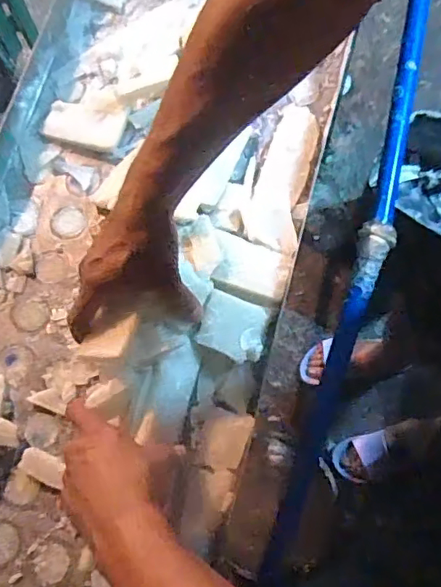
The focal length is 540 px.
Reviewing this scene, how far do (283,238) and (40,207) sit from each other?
0.282 metres

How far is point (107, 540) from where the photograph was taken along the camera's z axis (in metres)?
0.362

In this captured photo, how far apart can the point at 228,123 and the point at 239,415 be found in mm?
278

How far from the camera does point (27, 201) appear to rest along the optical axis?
0.634 metres

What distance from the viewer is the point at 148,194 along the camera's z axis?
46.3 cm

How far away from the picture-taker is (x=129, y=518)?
0.371 metres

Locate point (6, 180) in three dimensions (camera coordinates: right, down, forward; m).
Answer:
(-0.251, -0.132, 0.636)

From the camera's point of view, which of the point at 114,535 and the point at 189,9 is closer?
the point at 114,535

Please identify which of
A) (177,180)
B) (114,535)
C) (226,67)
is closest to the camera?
(114,535)

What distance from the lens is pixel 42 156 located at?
2.113 ft

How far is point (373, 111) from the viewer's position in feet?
5.341

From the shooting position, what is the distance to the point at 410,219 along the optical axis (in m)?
1.158

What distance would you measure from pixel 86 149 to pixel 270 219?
236 mm

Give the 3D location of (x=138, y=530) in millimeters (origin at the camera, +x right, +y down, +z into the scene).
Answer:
(-57, 161, 365)

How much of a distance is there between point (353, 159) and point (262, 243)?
1065 mm

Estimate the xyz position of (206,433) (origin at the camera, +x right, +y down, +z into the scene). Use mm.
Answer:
(-15, 138, 532)

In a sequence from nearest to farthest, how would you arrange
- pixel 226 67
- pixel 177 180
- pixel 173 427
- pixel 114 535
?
pixel 114 535, pixel 226 67, pixel 177 180, pixel 173 427

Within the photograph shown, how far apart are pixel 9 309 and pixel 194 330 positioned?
0.214 meters

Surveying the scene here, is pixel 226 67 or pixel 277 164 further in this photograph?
pixel 277 164

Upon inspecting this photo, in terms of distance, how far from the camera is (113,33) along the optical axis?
0.704 m

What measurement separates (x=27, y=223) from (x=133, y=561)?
411 millimetres

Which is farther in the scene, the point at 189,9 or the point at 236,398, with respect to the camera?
the point at 189,9

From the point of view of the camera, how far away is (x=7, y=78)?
1534 mm
